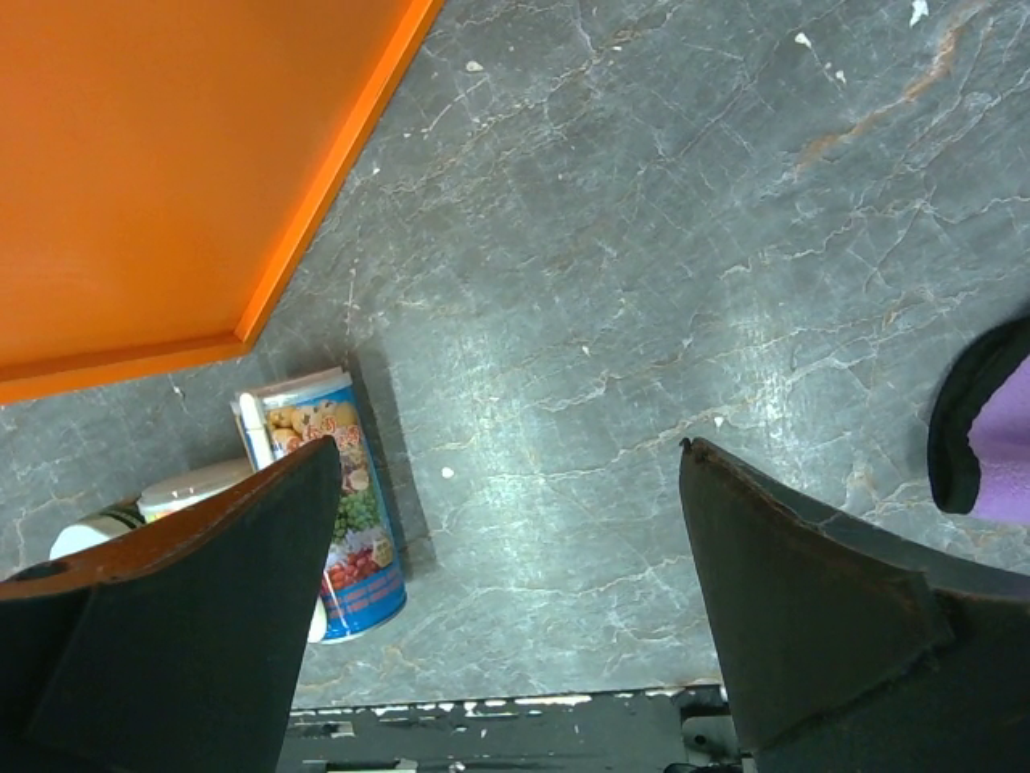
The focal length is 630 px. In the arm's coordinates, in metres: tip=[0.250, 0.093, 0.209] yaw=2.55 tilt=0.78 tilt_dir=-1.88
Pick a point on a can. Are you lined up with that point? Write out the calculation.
Can: at (287, 414)
Where the gripper would land if lowered vertically: (610, 368)
Gap right in the picture ≈ -0.157 m
Gap up in the picture ≈ -0.021 m
Picture right, in the arm's axes = (cos(yaw), sin(yaw)) = (cos(2.55), sin(2.55)) = (-0.830, 0.558)
Picture up, in the arm's axes = (-sin(yaw), cos(yaw)) = (-0.558, -0.830)
Move = gap right · picture right + gap up · picture up = -0.157 · (-0.830, 0.558) + (-0.021) · (-0.558, -0.830) = (0.142, -0.070) m
Target = tip + move = (0.250, 0.093) + (0.142, -0.070) = (0.392, 0.023) m
Distance to move = √(0.142² + (-0.070)²) = 0.158 m
Lined up (within 0.02 m)? 0.158 ≥ 0.02, so no
